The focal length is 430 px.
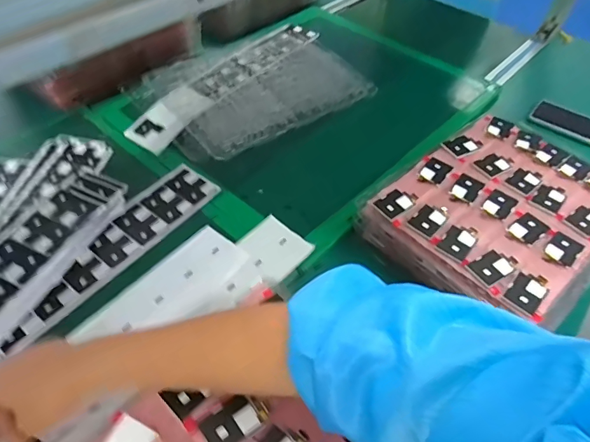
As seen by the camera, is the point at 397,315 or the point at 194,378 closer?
the point at 397,315

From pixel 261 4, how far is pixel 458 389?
90.2cm

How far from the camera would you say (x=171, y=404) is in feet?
1.182

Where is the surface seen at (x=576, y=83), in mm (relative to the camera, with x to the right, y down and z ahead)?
(655, -322, 1055)

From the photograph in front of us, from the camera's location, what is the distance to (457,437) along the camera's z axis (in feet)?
0.756

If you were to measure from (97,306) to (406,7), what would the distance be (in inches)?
44.64

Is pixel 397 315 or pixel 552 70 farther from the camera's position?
pixel 552 70

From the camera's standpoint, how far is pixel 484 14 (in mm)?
1154

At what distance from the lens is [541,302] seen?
0.487 meters

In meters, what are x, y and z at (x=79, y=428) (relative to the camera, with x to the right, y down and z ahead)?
(-0.211, 0.203, 0.403)

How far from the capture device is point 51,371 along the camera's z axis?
1.019 ft

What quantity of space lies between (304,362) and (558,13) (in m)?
1.041

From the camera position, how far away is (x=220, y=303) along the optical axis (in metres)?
0.514

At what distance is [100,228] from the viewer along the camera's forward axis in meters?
0.543

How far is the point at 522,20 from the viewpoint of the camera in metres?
1.116

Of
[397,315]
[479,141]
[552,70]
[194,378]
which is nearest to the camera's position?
[397,315]

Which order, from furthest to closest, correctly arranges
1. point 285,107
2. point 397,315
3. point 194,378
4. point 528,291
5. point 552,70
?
1. point 552,70
2. point 285,107
3. point 528,291
4. point 194,378
5. point 397,315

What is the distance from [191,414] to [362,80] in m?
0.643

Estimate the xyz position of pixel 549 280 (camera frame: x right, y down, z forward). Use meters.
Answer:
(0.284, 0.067, 0.505)

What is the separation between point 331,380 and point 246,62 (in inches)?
25.92

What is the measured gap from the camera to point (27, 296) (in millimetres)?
468

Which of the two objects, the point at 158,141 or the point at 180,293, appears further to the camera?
the point at 158,141

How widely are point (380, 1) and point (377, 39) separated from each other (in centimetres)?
32.1
